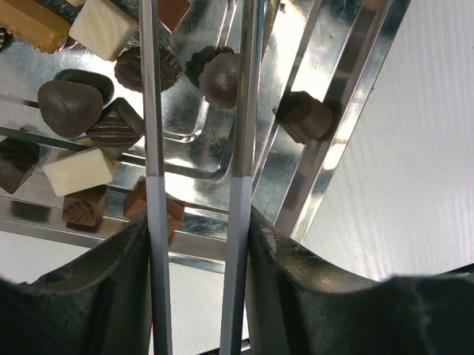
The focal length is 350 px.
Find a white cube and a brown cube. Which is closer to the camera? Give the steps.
White cube: pixel (103, 27), depth ≈ 16.8 cm
Brown cube: pixel (136, 199), depth ≈ 21.0 cm
Comparison: 16.8 < 21.0
Closer to the camera: white cube
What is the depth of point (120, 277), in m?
0.074
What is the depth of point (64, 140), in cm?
20.8
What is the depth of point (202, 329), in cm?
27.7
